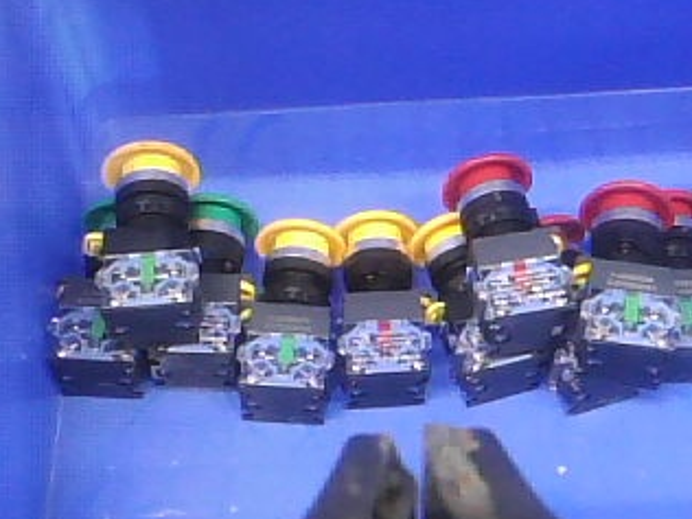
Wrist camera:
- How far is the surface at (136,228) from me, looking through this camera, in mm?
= 416
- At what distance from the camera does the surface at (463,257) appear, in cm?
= 43.3
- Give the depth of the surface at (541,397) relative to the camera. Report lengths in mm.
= 431
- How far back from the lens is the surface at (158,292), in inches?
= 15.7
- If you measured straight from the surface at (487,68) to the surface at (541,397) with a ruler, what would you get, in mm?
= 172
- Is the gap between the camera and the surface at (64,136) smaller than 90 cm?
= Yep.
